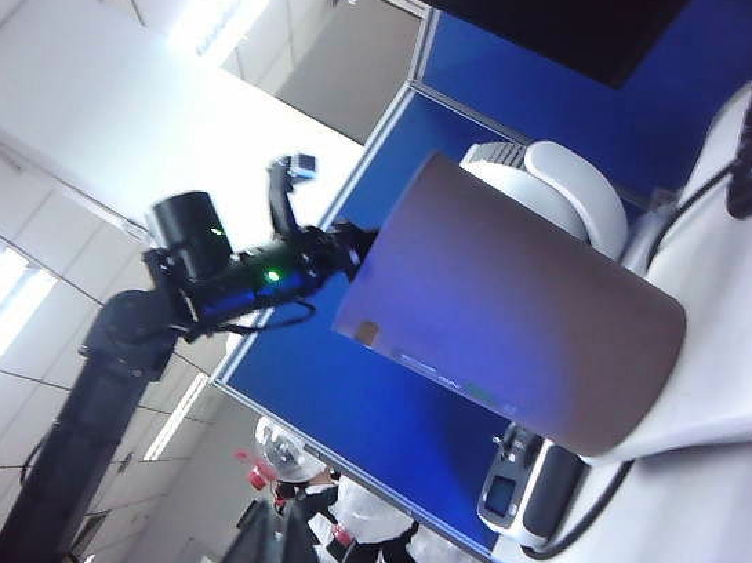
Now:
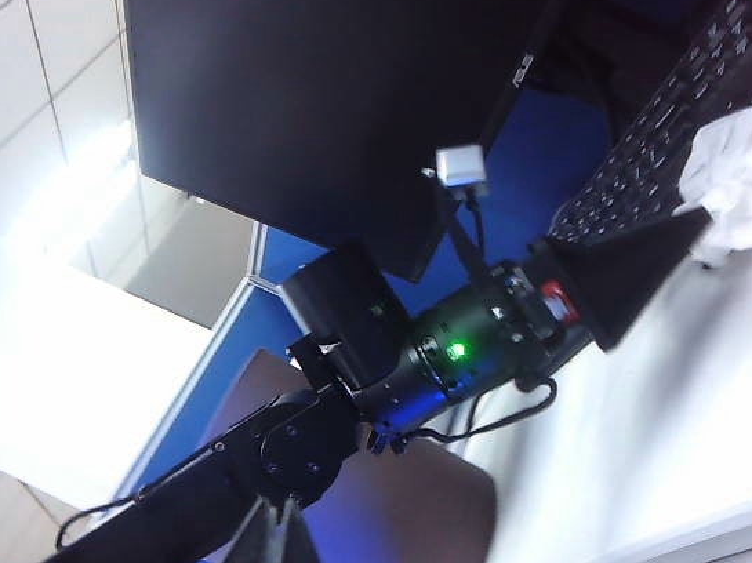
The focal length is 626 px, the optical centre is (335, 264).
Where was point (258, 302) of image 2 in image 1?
[418, 111]
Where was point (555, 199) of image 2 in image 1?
out of view
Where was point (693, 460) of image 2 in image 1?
out of view
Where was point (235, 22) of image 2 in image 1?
out of view
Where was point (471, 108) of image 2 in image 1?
out of view
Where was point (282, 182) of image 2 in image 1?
out of view
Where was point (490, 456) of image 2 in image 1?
[677, 286]
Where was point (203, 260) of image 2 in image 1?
[352, 68]
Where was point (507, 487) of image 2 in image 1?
[698, 319]
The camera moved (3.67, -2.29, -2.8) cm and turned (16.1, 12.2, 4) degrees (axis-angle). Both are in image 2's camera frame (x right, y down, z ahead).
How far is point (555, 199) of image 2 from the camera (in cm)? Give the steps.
Match in image 1: out of view, so can't triangulate
Depth by eye ≈ 74.3 cm
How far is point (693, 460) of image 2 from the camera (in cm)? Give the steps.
Match in image 1: out of view, so can't triangulate
Depth by eye ≈ 31.3 cm
